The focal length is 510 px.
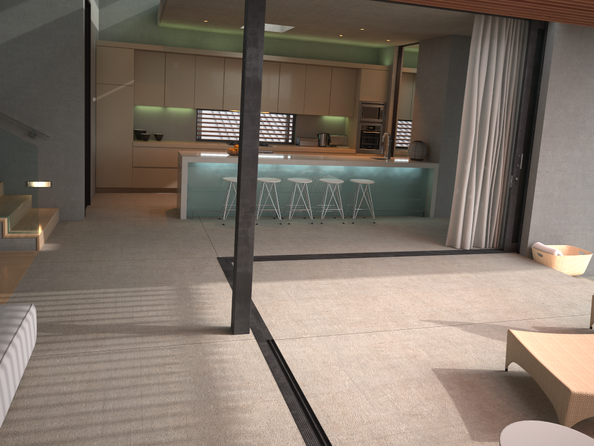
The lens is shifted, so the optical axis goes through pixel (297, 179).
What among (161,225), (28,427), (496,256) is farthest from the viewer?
(161,225)

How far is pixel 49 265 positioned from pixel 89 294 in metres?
0.94

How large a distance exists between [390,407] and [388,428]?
0.21 m

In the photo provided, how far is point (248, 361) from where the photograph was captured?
135 inches

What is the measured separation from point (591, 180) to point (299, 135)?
5.41m

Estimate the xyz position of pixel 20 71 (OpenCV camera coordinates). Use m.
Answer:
(-3.46, -1.36, 6.43)

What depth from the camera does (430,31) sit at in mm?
7938

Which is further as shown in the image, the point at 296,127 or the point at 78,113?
the point at 296,127

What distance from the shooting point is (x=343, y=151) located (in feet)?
33.0

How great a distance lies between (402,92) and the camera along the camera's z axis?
10492 millimetres

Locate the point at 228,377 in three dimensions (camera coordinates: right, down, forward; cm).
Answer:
(-43, 124, 321)

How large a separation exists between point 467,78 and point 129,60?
217 inches

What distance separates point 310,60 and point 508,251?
4984mm

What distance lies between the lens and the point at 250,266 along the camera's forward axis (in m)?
3.75

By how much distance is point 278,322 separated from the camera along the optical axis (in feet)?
13.5

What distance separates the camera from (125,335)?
12.1 ft

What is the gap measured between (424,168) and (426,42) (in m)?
2.20

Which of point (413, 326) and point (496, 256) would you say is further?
point (496, 256)

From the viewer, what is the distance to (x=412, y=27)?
760cm

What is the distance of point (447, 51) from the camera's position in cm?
821

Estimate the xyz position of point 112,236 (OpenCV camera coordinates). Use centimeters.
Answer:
(-223, 69, 621)

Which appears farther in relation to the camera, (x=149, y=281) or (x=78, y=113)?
(x=78, y=113)

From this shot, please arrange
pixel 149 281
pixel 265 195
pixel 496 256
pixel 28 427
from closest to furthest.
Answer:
pixel 28 427
pixel 149 281
pixel 496 256
pixel 265 195
